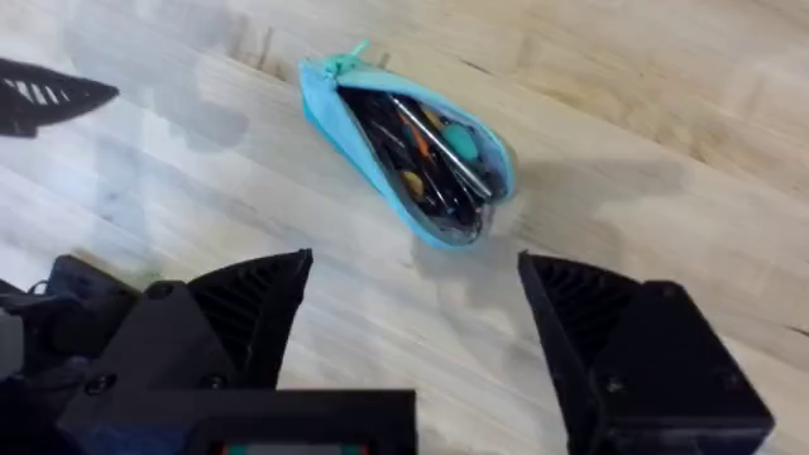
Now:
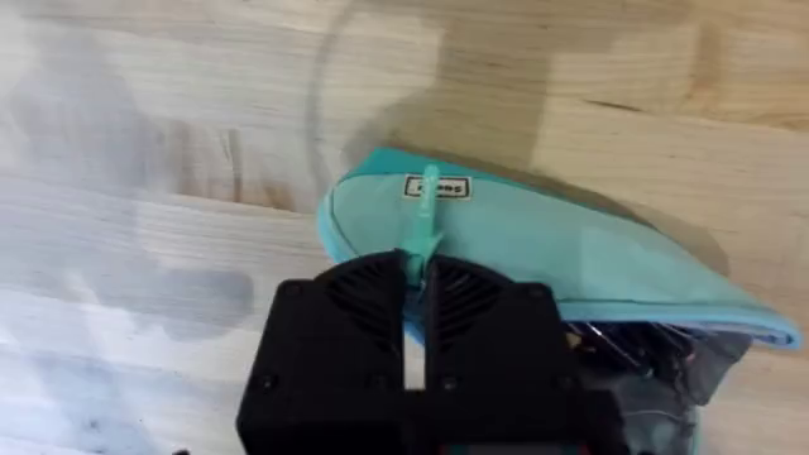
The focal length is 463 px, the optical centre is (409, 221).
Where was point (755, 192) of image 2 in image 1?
[544, 136]
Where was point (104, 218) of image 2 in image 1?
[181, 60]
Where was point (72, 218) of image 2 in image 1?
[164, 55]
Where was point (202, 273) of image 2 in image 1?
[222, 108]
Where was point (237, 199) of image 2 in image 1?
[259, 67]
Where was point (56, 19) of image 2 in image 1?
out of view
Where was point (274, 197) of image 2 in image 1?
[279, 72]
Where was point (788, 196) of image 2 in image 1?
[562, 143]
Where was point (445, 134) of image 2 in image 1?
[382, 59]
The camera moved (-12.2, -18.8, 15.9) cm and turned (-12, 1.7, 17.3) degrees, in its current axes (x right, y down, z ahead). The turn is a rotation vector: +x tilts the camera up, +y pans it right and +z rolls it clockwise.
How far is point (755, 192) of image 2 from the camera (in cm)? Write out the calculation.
Match in image 1: (544, 136)
Lens distortion: small
Without the rotation = (544, 136) rotated by (12, -1.7, -17.3) degrees = (490, -5)
Shift in x = 490 - 755 = -265 px
Pixels from centre = 490 - 409 = 81 px
Depth = (focal length * move right - pixels from centre * move ahead) / shift = (463 * (-12.2) - 81 * 15.9) / (-265) = (-5648.6 - 1287.9) / (-265) = -6936.5 / (-265) = 26.2 cm
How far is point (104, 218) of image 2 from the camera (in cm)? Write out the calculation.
Match in image 1: (181, 60)
Lens distortion: small
Without the rotation = (181, 60) rotated by (12, -1.7, -17.3) degrees = (86, 28)
Shift in y = 28 - 218 = -190 px
Pixels from centre = 28 - 221 = -193 px
Depth = (focal length * move down - pixels from centre * move ahead) / shift = (463 * (-18.8) - (-193) * 15.9) / (-190) = (-8704.4 - (-3068.7)) / (-190) = -5635.7 / (-190) = 29.7 cm
